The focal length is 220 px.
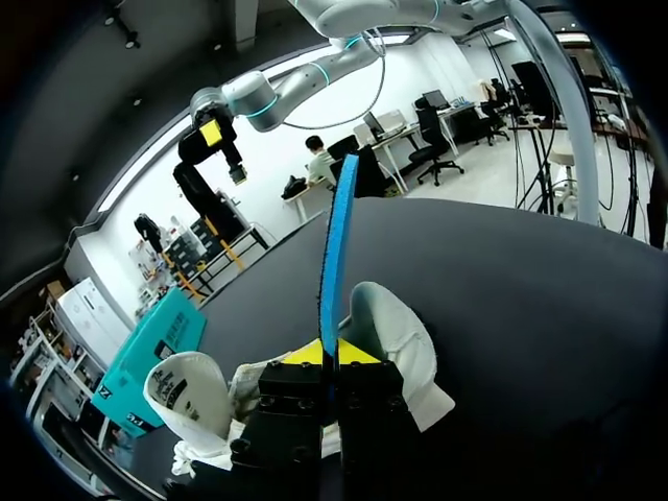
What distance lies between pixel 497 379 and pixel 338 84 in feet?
12.770

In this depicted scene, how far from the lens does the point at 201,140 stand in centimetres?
29.8

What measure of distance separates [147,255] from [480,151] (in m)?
5.443

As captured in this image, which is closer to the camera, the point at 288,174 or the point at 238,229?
the point at 238,229

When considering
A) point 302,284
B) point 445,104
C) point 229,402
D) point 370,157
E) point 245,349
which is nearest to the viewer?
point 229,402

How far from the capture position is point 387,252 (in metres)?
0.383

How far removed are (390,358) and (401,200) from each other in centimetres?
50.5

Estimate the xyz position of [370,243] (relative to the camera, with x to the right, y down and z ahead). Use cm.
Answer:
(7.8, -2.5, 44.8)

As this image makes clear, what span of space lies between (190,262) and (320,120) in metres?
2.699

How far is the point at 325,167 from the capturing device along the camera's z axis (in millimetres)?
2255

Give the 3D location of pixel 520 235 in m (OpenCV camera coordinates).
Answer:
(0.254, -0.028, 0.216)

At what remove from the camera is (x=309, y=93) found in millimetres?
485

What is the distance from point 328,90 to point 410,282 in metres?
3.607

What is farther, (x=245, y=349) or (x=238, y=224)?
(x=238, y=224)

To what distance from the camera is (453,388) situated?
14.0 cm

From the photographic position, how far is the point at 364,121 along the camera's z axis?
299.3 centimetres

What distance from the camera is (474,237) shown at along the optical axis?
276 mm

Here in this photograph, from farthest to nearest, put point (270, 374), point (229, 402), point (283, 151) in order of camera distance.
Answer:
point (283, 151)
point (229, 402)
point (270, 374)

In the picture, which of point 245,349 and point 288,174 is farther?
point 288,174

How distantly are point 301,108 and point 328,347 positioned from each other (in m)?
3.474

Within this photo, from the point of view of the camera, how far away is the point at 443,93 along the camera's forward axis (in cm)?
325.7

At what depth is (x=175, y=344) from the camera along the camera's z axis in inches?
16.06

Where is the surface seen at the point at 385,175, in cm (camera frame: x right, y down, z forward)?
(84.1, -125.7, 323.1)
